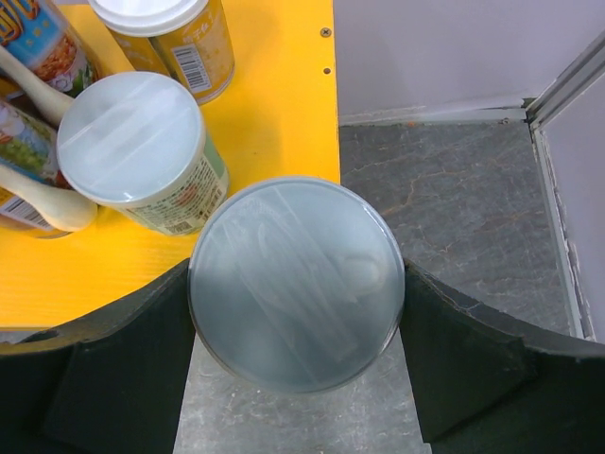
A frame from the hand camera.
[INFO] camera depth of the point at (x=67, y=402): 6.2 centimetres.
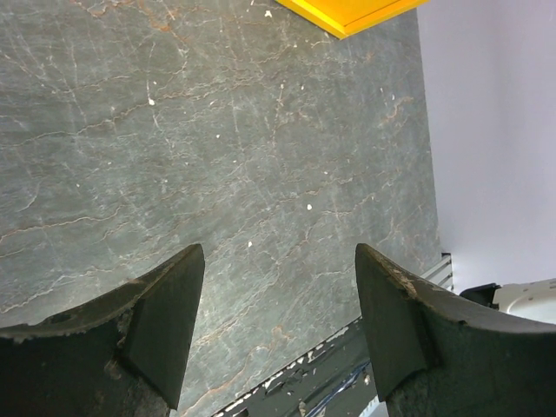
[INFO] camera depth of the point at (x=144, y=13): 23.9 centimetres.
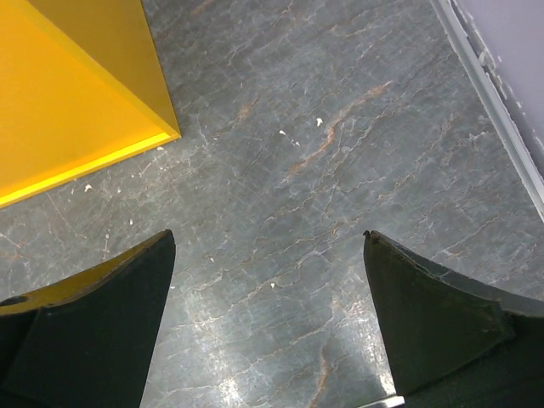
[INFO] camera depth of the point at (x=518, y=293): 35.2 centimetres.
